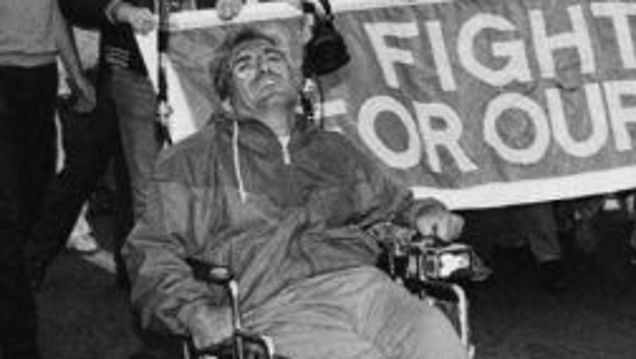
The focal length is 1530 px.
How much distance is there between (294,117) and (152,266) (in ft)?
2.53

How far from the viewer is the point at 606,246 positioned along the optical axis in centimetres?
809

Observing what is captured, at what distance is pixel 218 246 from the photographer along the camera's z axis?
14.4 ft

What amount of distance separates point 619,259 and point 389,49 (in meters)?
1.86

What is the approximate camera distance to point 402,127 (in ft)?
22.2

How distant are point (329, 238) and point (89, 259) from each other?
12.5 feet

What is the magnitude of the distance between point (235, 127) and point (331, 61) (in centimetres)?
89

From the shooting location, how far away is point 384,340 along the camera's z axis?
411 centimetres

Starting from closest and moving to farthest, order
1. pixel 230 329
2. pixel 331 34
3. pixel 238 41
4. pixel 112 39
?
pixel 230 329
pixel 238 41
pixel 331 34
pixel 112 39

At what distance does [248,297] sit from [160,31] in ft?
5.52

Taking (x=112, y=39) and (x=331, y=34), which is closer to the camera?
(x=331, y=34)

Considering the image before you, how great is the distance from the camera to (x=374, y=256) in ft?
14.8

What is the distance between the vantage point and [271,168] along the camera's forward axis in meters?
4.49

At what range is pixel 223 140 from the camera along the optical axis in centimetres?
450

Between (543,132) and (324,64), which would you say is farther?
(543,132)

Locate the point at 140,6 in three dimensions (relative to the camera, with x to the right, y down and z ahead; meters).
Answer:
(-0.75, -0.73, 6.52)

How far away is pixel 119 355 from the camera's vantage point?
628 cm

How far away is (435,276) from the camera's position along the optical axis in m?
4.16

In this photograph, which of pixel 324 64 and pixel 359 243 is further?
pixel 324 64

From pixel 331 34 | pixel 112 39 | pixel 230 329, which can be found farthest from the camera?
pixel 112 39

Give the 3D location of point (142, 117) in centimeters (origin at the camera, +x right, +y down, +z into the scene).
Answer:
(-74, -26, 654)

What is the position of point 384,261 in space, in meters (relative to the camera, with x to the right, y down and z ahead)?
(0.19, 0.24, 4.46)

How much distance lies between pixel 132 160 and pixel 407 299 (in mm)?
2607
